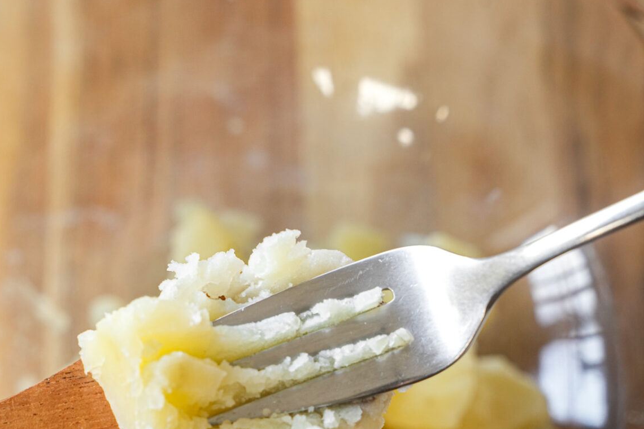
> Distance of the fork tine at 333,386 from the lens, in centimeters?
28.4 cm
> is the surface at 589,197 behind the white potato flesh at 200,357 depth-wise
yes
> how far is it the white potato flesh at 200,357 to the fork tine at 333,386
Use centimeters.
3.0 cm
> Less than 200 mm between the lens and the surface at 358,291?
no
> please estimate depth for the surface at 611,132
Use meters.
0.405 m
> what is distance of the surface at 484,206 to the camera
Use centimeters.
42.0 cm
